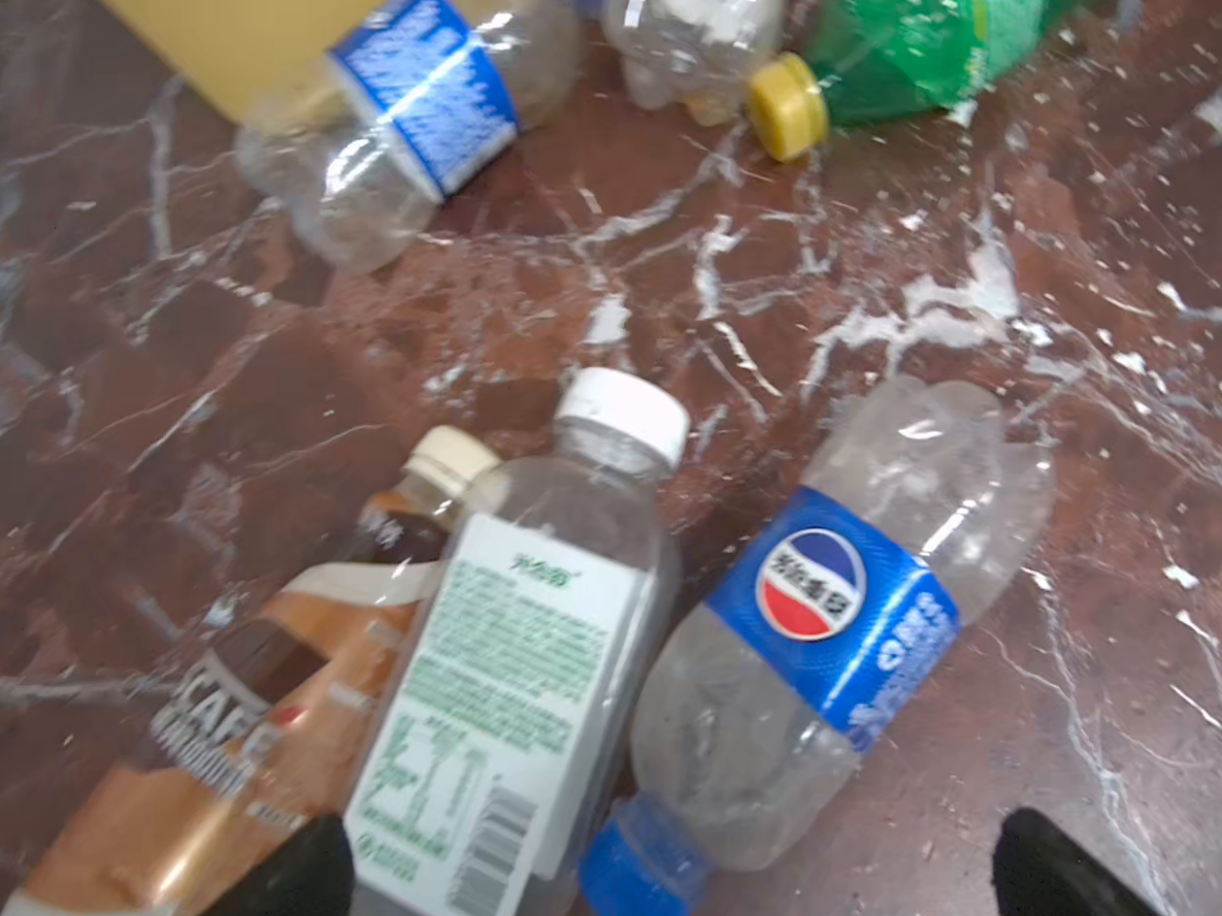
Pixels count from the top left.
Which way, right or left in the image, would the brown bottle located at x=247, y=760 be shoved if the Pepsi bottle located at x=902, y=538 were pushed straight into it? left
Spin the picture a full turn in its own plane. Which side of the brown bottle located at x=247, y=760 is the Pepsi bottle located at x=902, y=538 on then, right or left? right
